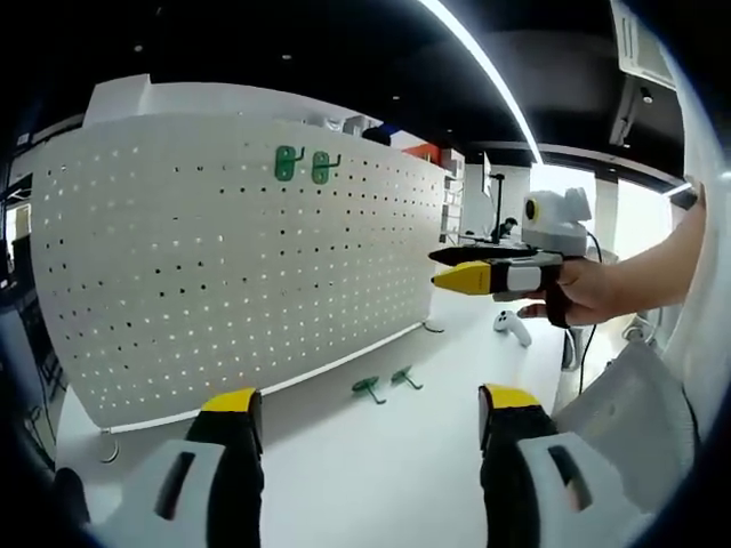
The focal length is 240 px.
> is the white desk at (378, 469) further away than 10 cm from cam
yes
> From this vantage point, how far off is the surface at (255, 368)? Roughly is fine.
29 cm
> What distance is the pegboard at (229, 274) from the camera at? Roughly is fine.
24 cm
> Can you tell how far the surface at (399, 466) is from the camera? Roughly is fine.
21 cm
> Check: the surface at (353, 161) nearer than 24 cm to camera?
no
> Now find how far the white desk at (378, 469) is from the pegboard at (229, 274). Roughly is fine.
28 cm
